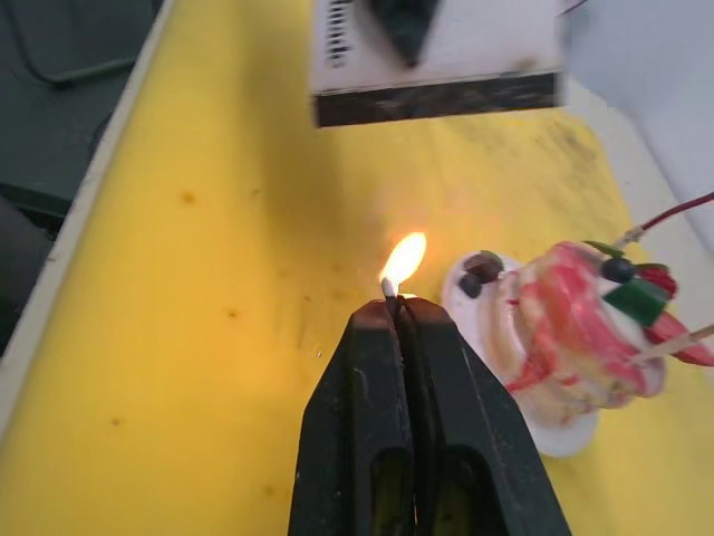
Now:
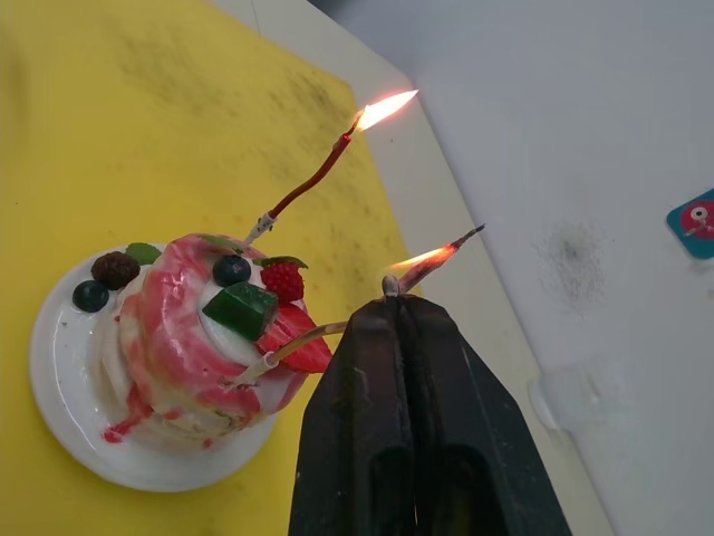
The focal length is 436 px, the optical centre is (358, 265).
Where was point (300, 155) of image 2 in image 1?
[565, 191]
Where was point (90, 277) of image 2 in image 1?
[466, 272]
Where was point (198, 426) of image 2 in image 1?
[590, 394]
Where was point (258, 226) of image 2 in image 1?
[626, 237]
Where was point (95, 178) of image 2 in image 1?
[446, 198]
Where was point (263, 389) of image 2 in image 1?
[648, 371]
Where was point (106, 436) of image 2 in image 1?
hidden
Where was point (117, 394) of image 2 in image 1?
[511, 361]
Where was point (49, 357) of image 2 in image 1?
hidden
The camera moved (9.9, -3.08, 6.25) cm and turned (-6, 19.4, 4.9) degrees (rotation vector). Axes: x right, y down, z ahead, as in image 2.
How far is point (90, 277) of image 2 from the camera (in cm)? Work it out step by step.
Same point in image 1: (466, 272)
Lens distortion: small
With the camera's turn undone = (466, 272) rotated by (6, -19.4, -4.9) degrees = (315, 223)
Parallax in x = 315 - 90 = 225 px
Pixels from centre = 315 - 358 = -43 px
Depth = (focal length * move right - pixels from centre * move ahead) / parallax = (436 * 9.9 - (-43) * 6.25) / 225 = (4316.4 - (-268.75)) / 225 = 4585.15 / 225 = 20.4 cm
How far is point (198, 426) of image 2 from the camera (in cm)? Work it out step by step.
Same point in image 1: (590, 394)
Lens distortion: small
With the camera's turn undone = (590, 394) rotated by (6, -19.4, -4.9) degrees = (428, 323)
Parallax in x = 428 - 198 = 230 px
Pixels from centre = 428 - 358 = 70 px
Depth = (focal length * move right - pixels from centre * move ahead) / parallax = (436 * 9.9 - 70 * 6.25) / 230 = (4316.4 - 437.5) / 230 = 3878.9 / 230 = 16.9 cm
